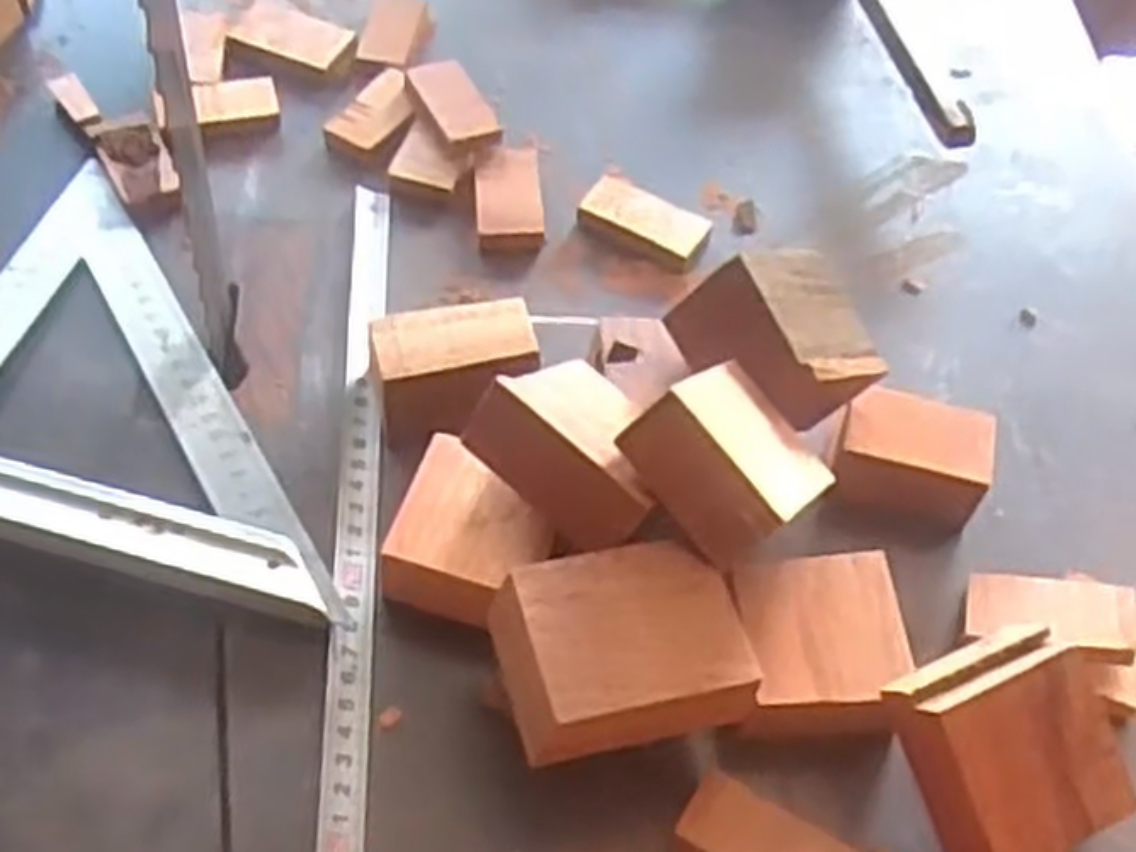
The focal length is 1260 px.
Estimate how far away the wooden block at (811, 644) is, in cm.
42.6
